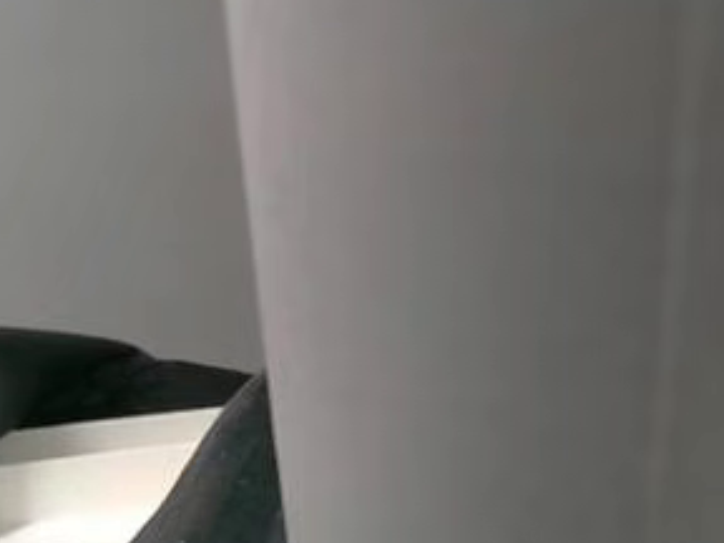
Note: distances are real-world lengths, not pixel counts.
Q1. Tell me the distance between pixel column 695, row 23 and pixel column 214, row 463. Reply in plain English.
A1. Straight-line distance, pixel column 695, row 23 to pixel column 214, row 463: 4.6 centimetres.

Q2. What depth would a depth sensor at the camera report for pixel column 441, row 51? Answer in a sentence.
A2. The range from the camera to pixel column 441, row 51 is 4.9 centimetres.

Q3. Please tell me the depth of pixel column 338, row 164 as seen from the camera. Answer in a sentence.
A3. The distance between the camera and pixel column 338, row 164 comes out to 5.5 centimetres.

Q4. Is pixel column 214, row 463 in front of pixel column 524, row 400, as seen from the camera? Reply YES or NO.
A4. NO.

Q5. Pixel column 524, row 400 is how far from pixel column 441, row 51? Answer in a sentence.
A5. The real-world distance between pixel column 441, row 51 and pixel column 524, row 400 is approximately 1.9 centimetres.

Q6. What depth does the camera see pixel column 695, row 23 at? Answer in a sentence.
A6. The camera sees pixel column 695, row 23 at a depth of 4.4 centimetres.

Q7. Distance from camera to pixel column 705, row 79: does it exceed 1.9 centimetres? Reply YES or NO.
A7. YES.

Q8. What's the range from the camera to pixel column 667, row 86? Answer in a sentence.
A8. The distance between the camera and pixel column 667, row 86 comes out to 4.5 centimetres.

